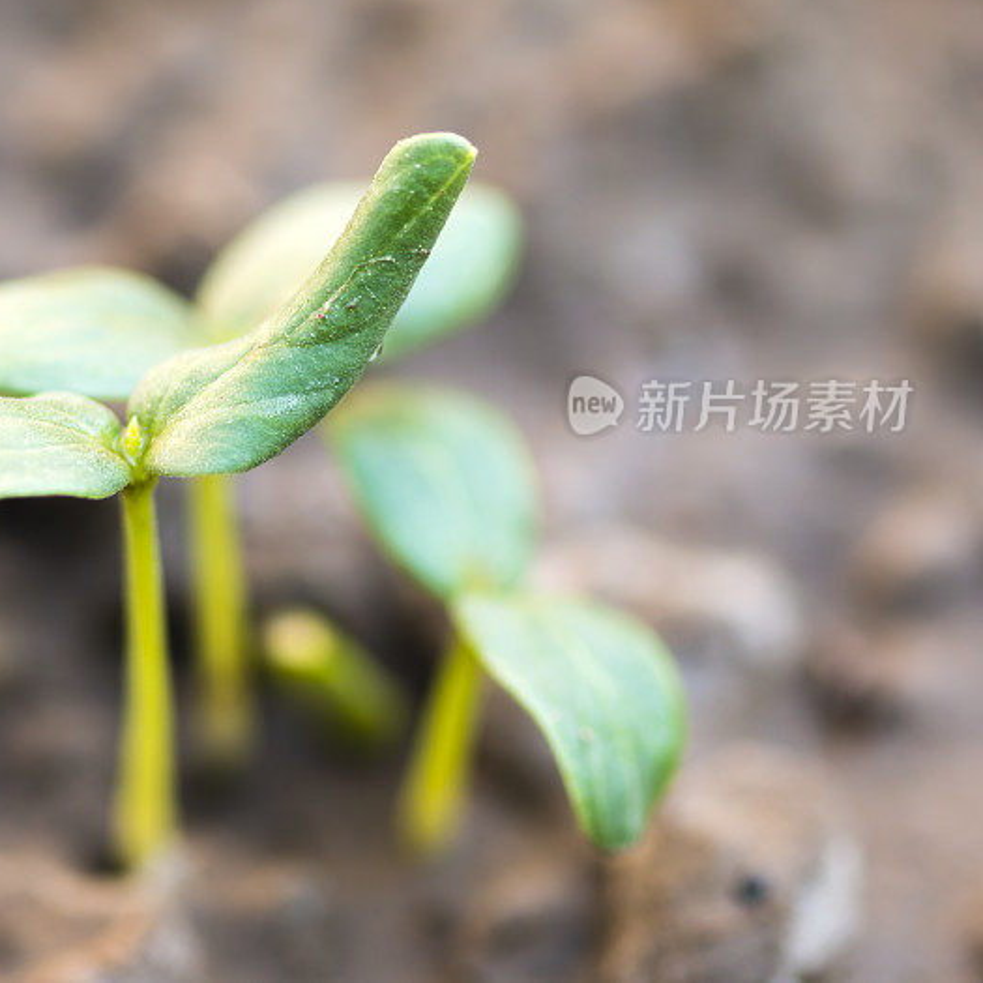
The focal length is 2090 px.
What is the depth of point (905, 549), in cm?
20.0
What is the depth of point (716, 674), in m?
0.184
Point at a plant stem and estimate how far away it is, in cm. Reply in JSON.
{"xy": [145, 695], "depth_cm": 15.6}
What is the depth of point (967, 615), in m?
0.198
